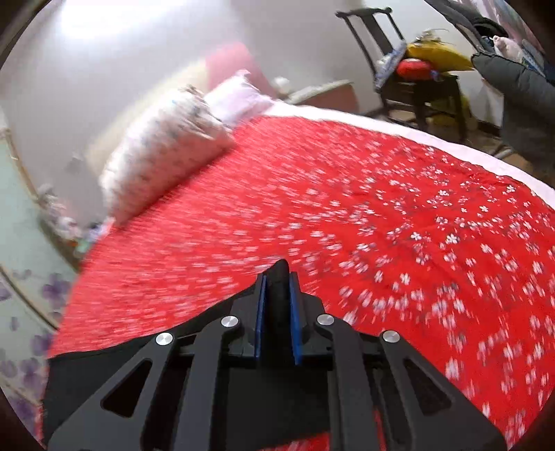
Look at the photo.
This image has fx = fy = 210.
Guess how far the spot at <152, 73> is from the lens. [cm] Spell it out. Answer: one hundred seven centimetres
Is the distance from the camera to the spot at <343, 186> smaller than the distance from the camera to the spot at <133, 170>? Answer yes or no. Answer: yes
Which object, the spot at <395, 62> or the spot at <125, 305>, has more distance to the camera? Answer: the spot at <395, 62>
